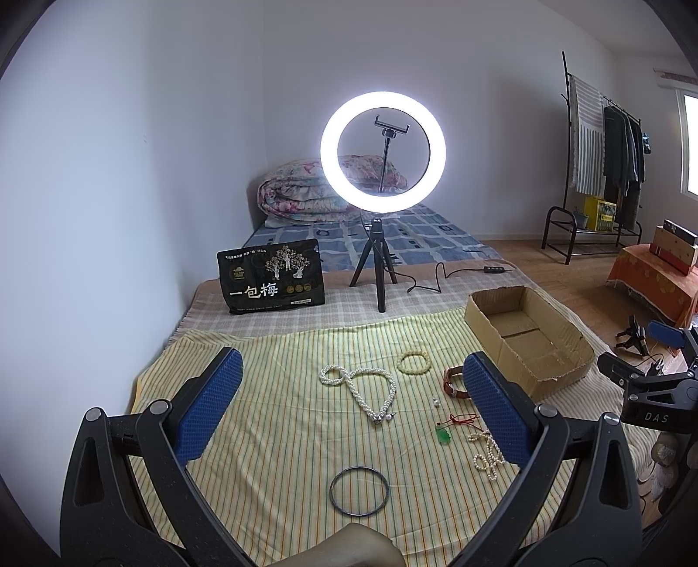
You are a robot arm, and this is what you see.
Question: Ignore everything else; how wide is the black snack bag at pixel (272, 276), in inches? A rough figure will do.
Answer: Somewhere near 6 in.

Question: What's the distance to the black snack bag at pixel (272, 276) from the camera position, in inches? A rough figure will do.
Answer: The depth is 23 in.

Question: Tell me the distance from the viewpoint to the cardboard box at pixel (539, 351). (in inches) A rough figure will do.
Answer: I'd say 16 in.

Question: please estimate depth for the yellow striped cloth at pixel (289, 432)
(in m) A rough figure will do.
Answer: It's about 0.32 m away.

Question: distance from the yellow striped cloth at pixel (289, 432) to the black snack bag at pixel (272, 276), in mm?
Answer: Roughly 353 mm.

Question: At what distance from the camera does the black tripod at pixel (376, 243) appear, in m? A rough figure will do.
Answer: Somewhere near 0.60 m.

